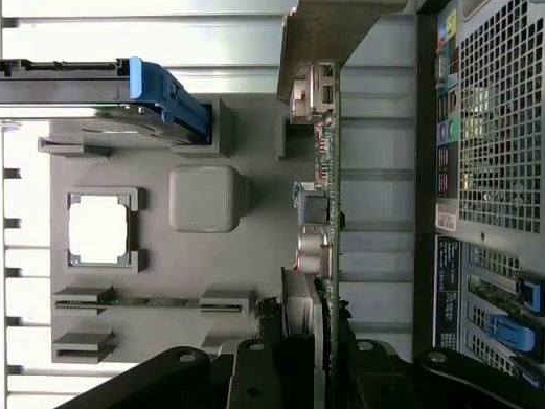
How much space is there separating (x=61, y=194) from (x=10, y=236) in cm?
6.0

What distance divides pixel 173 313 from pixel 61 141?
150 millimetres

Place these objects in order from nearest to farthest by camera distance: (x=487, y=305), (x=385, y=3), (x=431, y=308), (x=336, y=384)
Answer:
(x=385, y=3) < (x=336, y=384) < (x=487, y=305) < (x=431, y=308)

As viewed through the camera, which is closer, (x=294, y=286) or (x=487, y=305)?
(x=294, y=286)

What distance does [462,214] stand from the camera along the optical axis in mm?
252

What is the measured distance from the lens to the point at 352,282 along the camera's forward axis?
32.1 centimetres

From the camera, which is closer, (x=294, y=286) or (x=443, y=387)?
(x=443, y=387)

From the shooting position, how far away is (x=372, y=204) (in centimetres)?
31.7

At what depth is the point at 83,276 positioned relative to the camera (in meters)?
0.32

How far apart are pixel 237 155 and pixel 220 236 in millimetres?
64

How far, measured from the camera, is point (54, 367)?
0.34 m

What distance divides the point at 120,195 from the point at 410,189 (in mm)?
219

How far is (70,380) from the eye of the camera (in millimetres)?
339

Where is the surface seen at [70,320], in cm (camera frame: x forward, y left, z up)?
(32.6, 15.9, -9.1)

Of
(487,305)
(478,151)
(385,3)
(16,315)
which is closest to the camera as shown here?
(385,3)

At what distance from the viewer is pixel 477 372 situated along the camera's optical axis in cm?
9.6

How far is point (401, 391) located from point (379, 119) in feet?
0.84

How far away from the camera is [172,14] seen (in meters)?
0.32

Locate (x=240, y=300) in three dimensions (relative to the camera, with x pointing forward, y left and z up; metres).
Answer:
(0.296, 0.023, -0.069)

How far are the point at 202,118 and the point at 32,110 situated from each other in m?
0.11

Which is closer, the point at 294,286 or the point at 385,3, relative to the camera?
the point at 385,3

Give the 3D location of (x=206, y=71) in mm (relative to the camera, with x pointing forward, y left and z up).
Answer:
(320, 51, 104)

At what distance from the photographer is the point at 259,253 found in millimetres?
319
